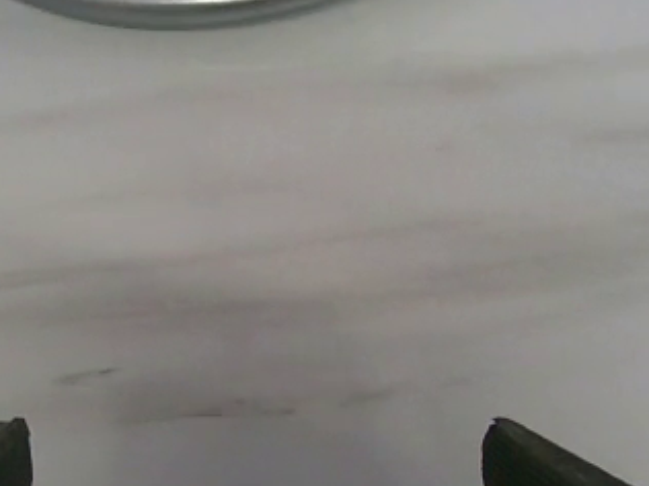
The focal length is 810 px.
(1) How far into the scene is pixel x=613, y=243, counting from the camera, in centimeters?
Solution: 22.4 centimeters
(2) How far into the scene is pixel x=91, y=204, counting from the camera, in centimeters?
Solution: 22.8 centimeters
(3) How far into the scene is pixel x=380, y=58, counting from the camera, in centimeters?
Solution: 26.0 centimeters
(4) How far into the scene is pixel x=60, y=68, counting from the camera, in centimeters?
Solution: 25.6 centimeters
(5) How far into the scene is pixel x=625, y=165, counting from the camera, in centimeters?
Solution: 23.9 centimeters
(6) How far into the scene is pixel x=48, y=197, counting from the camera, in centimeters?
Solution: 22.8 centimeters
